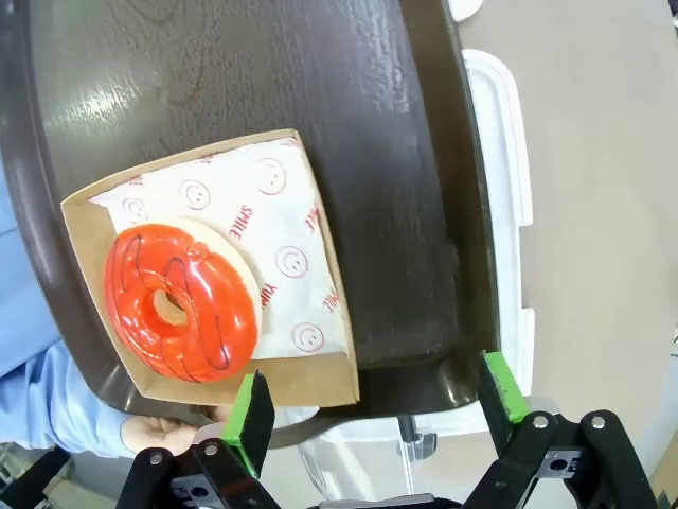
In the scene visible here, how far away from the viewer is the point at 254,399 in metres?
0.124

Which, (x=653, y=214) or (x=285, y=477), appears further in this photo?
(x=285, y=477)

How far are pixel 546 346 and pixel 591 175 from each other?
0.719 feet

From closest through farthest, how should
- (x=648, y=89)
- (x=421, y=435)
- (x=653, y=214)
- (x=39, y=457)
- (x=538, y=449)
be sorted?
1. (x=538, y=449)
2. (x=648, y=89)
3. (x=653, y=214)
4. (x=421, y=435)
5. (x=39, y=457)

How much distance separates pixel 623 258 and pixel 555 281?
9.8 centimetres

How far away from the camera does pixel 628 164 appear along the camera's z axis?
0.339 meters

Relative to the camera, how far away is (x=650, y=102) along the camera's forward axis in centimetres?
30.7

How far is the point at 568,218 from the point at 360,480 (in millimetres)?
510

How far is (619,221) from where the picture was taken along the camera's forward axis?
364mm

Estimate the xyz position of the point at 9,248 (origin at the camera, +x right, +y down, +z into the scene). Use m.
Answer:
(-0.387, -0.013, 0.332)

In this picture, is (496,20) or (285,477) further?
(285,477)

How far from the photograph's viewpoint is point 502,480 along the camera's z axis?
0.073 metres

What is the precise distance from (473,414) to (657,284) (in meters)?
0.307

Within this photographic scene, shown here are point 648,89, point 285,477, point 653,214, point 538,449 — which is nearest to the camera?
point 538,449

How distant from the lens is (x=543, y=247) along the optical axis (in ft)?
1.288

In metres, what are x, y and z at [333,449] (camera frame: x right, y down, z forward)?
(-0.008, 0.295, 0.552)

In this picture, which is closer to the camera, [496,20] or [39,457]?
[496,20]

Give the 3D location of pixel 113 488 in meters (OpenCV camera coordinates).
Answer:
(-2.064, 2.095, 2.659)

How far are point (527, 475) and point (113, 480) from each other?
12.331 ft

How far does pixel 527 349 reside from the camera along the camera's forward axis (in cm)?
41.1

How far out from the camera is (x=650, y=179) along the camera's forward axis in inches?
13.29

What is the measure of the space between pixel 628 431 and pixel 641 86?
53.0cm

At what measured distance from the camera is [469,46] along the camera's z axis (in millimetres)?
333
